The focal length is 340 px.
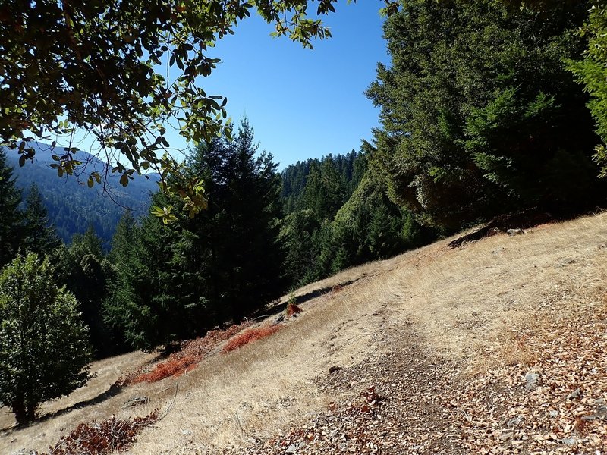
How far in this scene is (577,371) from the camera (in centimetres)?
450

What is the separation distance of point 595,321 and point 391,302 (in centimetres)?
570

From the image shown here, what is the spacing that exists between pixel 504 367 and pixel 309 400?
10.8 ft

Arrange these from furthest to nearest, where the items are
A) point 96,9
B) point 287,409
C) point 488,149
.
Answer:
1. point 488,149
2. point 287,409
3. point 96,9

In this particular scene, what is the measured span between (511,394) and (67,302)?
55.5 feet

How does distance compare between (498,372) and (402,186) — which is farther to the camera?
(402,186)

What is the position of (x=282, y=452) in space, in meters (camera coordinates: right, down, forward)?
(-0.30, 3.21, 4.89)

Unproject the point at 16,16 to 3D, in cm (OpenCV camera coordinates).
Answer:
(-164, -121, 196)

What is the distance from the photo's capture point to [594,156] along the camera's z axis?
28.8ft

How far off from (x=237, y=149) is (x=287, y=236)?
6.31 meters

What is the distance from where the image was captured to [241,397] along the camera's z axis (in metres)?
7.33

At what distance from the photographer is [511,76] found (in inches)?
572

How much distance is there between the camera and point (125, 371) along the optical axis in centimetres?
1870

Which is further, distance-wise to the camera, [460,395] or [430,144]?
[430,144]

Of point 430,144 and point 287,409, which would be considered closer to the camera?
point 287,409

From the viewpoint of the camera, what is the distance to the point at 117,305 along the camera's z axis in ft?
76.6

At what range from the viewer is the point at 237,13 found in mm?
2912

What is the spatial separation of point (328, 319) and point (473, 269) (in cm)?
517

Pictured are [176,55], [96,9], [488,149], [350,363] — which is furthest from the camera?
[488,149]

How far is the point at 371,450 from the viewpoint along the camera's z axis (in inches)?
175

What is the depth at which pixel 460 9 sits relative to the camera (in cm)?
1742

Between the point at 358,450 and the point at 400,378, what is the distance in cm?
187

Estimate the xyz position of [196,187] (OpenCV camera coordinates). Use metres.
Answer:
(-0.86, -0.32, 2.75)
